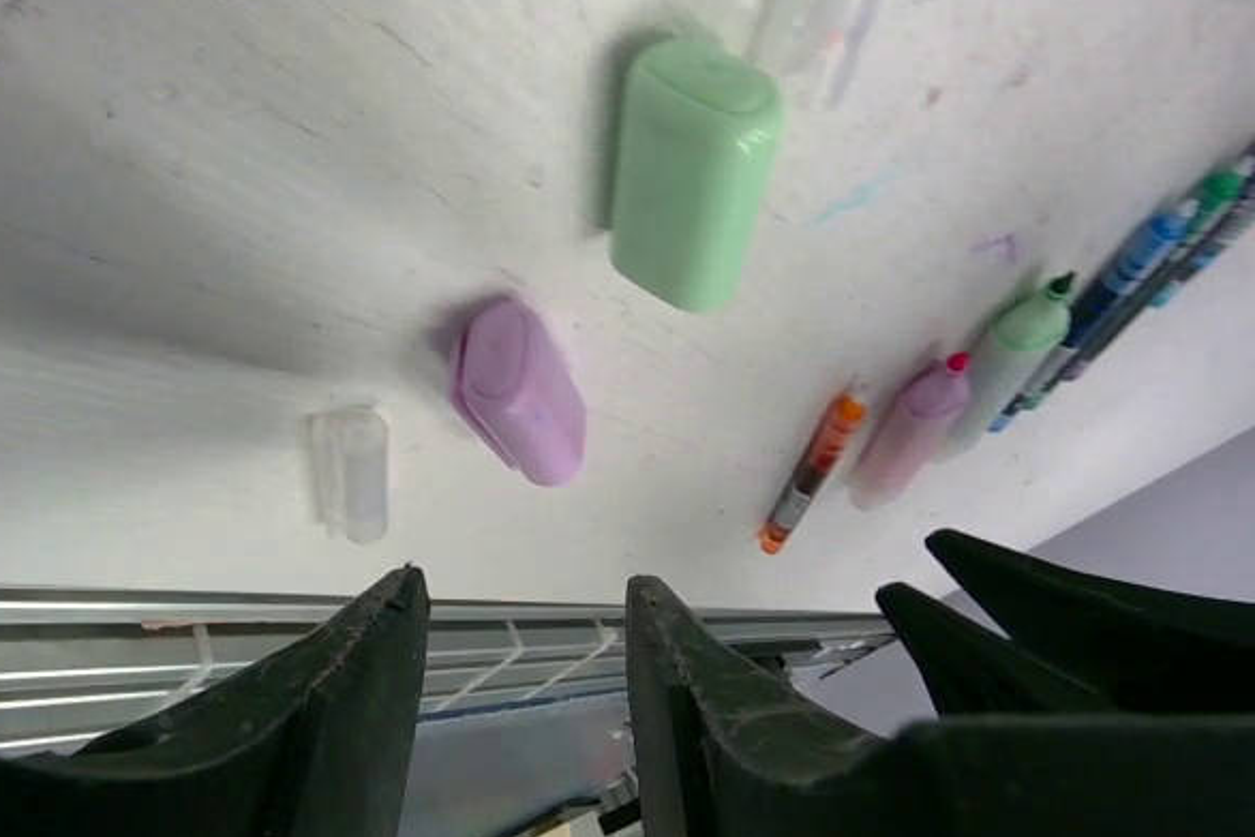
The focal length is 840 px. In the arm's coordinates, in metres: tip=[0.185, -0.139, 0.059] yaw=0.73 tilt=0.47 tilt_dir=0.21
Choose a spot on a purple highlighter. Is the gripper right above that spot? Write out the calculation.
Purple highlighter: pixel (515, 392)
Spot straight below the gripper: (429, 380)
Offset right in the picture ≈ 0.012 m
Offset up in the picture ≈ 0.016 m
Picture right, in the arm's axes = (cos(yaw), sin(yaw)) = (cos(0.73), sin(0.73)) = (0.745, 0.667)
Picture up, in the arm's axes = (-sin(yaw), cos(yaw)) = (-0.667, 0.745)
Move = offset right * picture right + offset up * picture up = 0.012 * (0.745, 0.667) + 0.016 * (-0.667, 0.745) = (-0.002, 0.020) m
Target = tip + move = (0.185, -0.139) + (-0.002, 0.020) = (0.183, -0.119) m
Length of the move = sqrt((-0.002)^2 + 0.020^2) = 0.02010 m
Lined up (within 0.02 m)? 0.02010 >= 0.02, so no
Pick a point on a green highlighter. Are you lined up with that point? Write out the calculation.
Green highlighter: pixel (705, 114)
Spot straight below the gripper: (429, 380)
Offset right in the picture ≈ 0.043 m
Offset up in the picture ≈ 0.063 m
Picture right, in the arm's axes = (cos(yaw), sin(yaw)) = (cos(0.73), sin(0.73)) = (0.745, 0.667)
Picture up, in the arm's axes = (-sin(yaw), cos(yaw)) = (-0.667, 0.745)
Move = offset right * picture right + offset up * picture up = 0.043 * (0.745, 0.667) + 0.063 * (-0.667, 0.745) = (-0.010, 0.076) m
Target = tip + move = (0.185, -0.139) + (-0.010, 0.076) = (0.175, -0.063) m
Length of the move = sqrt((-0.010)^2 + 0.076^2) = 0.077 m
Lined up (within 0.02 m)? 0.077 >= 0.02, so no
